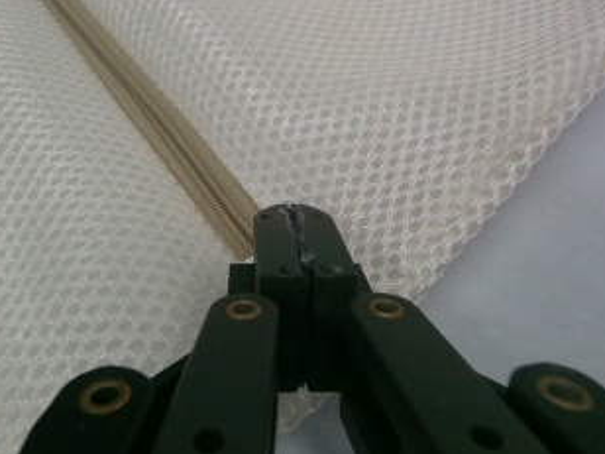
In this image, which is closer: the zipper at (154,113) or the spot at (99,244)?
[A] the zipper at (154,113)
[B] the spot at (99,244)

[B] the spot at (99,244)

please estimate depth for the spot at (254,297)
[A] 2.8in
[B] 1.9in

[A] 2.8in

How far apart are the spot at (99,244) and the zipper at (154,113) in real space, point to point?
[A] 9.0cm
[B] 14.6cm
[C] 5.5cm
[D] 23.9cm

[C] 5.5cm

